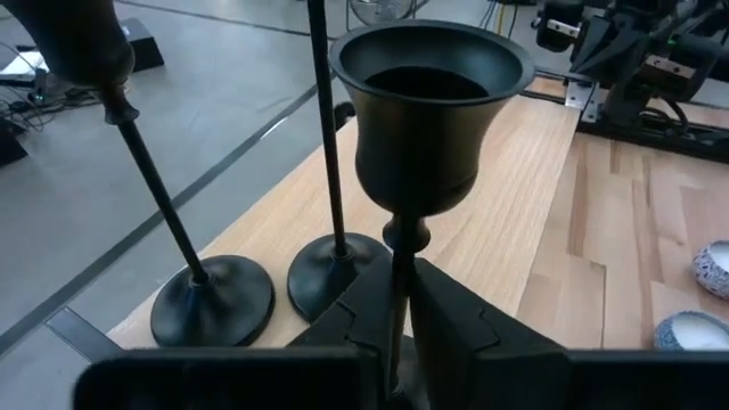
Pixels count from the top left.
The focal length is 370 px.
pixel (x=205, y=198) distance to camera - 1.8 metres
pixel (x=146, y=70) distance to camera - 2.9 metres
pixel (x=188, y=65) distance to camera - 2.9 metres
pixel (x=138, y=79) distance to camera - 2.8 metres
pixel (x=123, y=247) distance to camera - 1.6 metres
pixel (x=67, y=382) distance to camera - 1.2 metres
